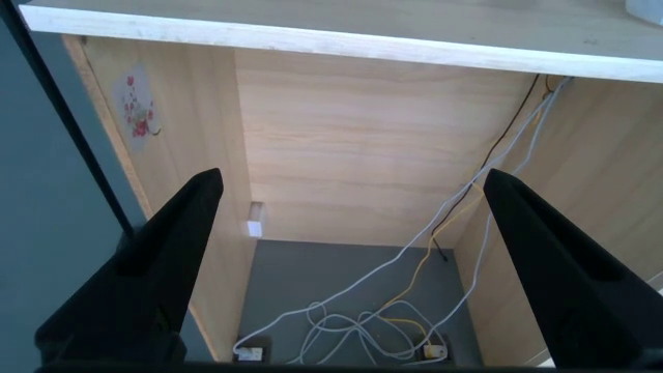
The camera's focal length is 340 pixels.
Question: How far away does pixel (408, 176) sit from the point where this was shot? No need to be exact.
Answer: 114 centimetres

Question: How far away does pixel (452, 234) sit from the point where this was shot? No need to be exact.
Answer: 136 centimetres

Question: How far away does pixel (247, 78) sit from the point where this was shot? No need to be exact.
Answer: 88 centimetres

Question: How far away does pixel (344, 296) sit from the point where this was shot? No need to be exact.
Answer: 127 centimetres

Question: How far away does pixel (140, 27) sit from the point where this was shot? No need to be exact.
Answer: 20 centimetres

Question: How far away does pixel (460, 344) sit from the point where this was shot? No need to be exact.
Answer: 122 centimetres

